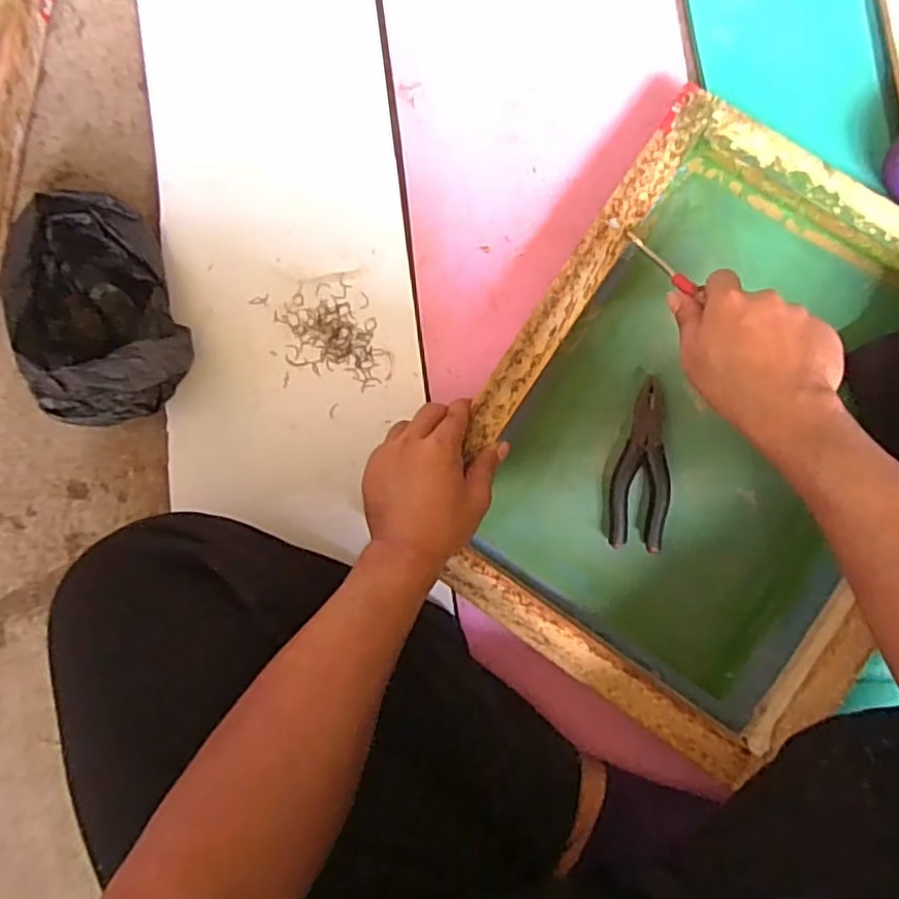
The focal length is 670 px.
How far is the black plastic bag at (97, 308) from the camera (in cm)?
59.7
